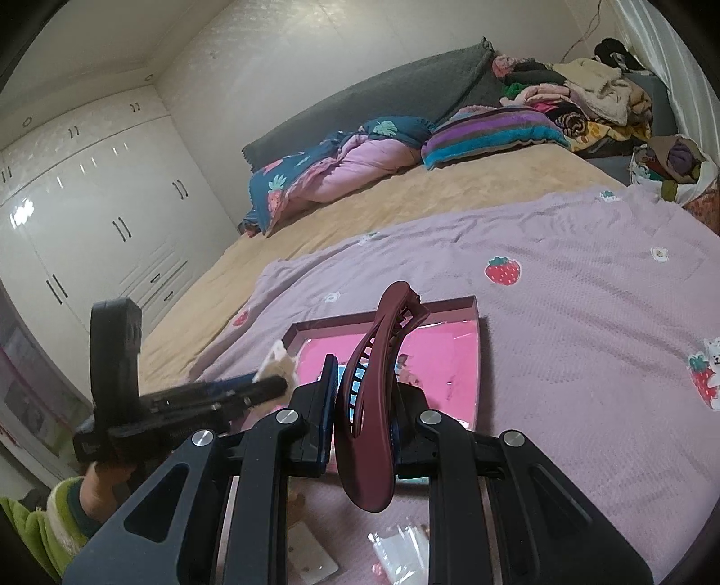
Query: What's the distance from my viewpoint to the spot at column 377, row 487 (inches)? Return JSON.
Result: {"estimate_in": 3}
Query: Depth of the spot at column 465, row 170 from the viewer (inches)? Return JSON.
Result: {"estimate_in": 34}
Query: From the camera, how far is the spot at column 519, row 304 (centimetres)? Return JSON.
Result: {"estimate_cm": 31}
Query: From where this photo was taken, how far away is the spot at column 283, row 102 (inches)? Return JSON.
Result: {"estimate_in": 73}
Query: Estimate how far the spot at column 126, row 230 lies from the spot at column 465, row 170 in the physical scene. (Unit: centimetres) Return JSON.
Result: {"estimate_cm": 246}
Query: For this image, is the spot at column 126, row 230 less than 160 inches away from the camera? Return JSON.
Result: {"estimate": true}
